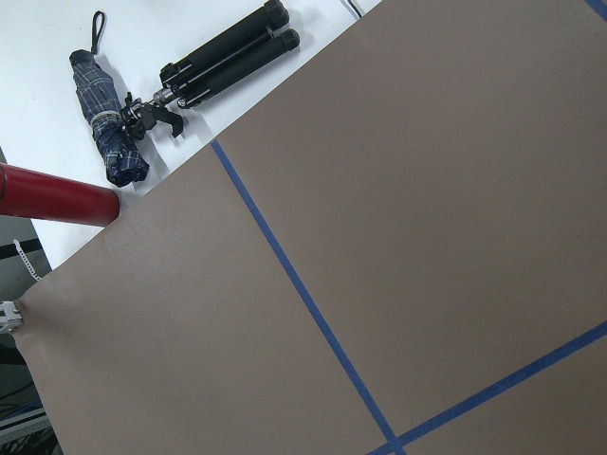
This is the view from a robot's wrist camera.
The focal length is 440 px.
Between the spot at pixel (504, 351) and the spot at pixel (236, 55), the one more in the foreground is the spot at pixel (504, 351).
The actual distance between the spot at pixel (248, 211) and the spot at pixel (470, 128) is close to 260 mm.
The range from the camera to the spot at pixel (248, 211) is 523 mm.
Seen from the camera, the spot at pixel (545, 51) lies at a depth of 431 mm.
The spot at pixel (285, 37) sits 607 mm from the camera.
